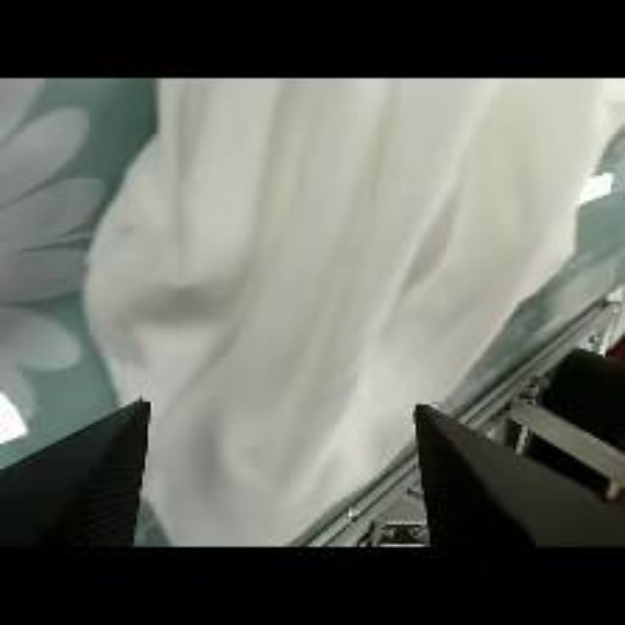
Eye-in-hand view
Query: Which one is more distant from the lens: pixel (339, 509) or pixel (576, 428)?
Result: pixel (576, 428)
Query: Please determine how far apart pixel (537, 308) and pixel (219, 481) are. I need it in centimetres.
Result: 35.9 cm
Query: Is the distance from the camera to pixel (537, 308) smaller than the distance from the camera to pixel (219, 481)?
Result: nope
